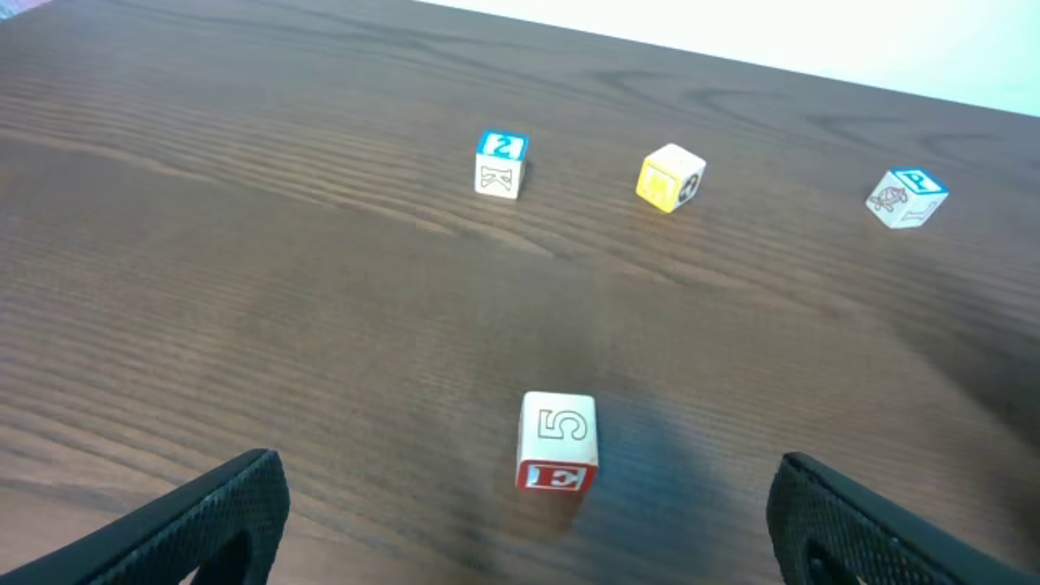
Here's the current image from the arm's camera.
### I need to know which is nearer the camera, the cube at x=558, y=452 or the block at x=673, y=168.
The cube is closer.

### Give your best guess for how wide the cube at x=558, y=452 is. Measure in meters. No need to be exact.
That'd be about 0.03m.

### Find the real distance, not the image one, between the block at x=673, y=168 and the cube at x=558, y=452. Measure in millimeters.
Estimated: 216mm.

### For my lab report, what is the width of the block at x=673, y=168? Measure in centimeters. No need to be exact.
That'd be about 4cm.

